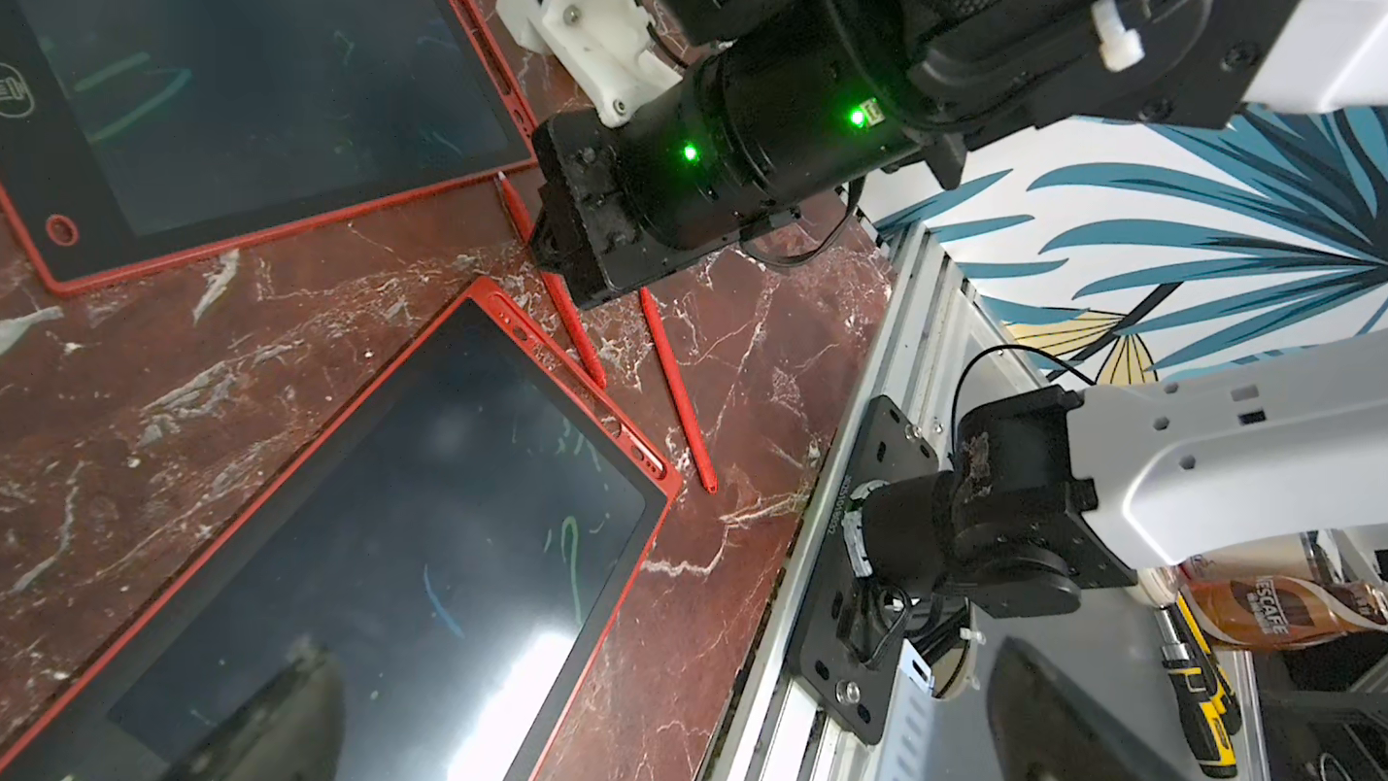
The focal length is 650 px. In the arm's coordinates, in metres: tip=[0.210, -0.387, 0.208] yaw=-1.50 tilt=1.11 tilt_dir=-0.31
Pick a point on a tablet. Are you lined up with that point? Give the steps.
Tablet: at (209, 84)
Where the gripper would land if it went straight down: (334, 683)
Offset right in the image: about -0.098 m
Offset up in the image: about 0.203 m
Image right, in the arm's axes = (cos(yaw), sin(yaw)) = (cos(-1.50), sin(-1.50)) = (0.071, -0.997)
Image up, in the arm's axes = (-sin(yaw), cos(yaw)) = (0.997, 0.071)
Move = offset right * image right + offset up * image up = -0.098 * (0.071, -0.997) + 0.203 * (0.997, 0.071) = (0.195, 0.112) m
New position = tip + move = (0.210, -0.387) + (0.195, 0.112) = (0.405, -0.275) m
Distance to move = sqrt(0.195^2 + 0.112^2) = 0.225 m
Lined up (within 0.02 m)? 0.225 >= 0.02, so no
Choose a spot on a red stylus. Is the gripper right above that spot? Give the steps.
Red stylus: at (695, 440)
Where the gripper would land if it went straight down: (334, 683)
Offset right in the image: about 0.161 m
Offset up in the image: about 0.111 m
Image right, in the arm's axes = (cos(yaw), sin(yaw)) = (cos(-1.50), sin(-1.50)) = (0.071, -0.997)
Image up, in the arm's axes = (-sin(yaw), cos(yaw)) = (0.997, 0.071)
Move = offset right * image right + offset up * image up = 0.161 * (0.071, -0.997) + 0.111 * (0.997, 0.071) = (0.122, -0.153) m
New position = tip + move = (0.210, -0.387) + (0.122, -0.153) = (0.332, -0.540) m
Distance to move = sqrt(0.122^2 + (-0.153)^2) = 0.196 m
Lined up (within 0.02 m)? 0.196 >= 0.02, so no
